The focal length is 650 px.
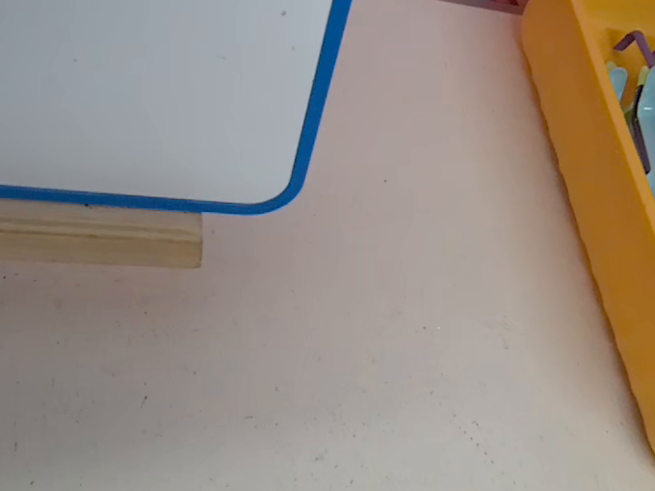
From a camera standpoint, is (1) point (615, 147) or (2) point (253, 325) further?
(1) point (615, 147)

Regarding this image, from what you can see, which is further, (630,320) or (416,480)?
(630,320)

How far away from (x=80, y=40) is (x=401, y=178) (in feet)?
0.615

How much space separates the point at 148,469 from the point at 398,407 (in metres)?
0.106

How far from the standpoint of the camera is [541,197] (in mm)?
376

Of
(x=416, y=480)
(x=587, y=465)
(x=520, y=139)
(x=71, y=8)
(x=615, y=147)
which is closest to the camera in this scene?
(x=71, y=8)

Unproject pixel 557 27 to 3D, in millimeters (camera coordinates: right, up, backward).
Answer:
(140, 122, -384)

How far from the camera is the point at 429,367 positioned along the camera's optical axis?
0.300 metres

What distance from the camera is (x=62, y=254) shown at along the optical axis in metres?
0.245

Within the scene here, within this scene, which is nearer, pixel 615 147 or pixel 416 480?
pixel 416 480

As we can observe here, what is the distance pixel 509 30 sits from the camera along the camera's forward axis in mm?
440

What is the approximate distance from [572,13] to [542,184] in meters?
0.090

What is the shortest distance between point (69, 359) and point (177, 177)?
8.0cm

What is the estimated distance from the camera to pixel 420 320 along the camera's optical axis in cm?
31.2

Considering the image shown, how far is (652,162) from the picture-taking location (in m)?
0.387

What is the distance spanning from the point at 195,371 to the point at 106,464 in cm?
4.6

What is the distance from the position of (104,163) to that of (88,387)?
0.082 metres

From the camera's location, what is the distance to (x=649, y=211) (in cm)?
30.3

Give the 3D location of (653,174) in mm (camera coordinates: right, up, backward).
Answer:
(204, 41, -384)

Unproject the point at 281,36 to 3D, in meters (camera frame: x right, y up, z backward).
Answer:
(-0.012, 0.059, -0.207)

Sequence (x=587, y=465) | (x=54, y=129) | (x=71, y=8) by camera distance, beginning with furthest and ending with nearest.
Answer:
(x=587, y=465) → (x=54, y=129) → (x=71, y=8)

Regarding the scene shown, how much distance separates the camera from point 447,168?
0.365m

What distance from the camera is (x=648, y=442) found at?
31.3 centimetres
